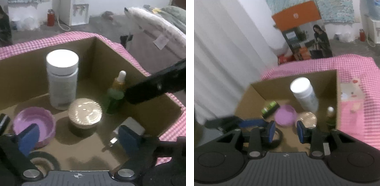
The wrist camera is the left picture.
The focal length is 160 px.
Operator: For a 3 cm opening, is the tall white bottle at (62,79) narrow enough?
Robot: No.
Operator: Report the depth value at the cardboard box at (27,75).
Robot: 27.6 cm.
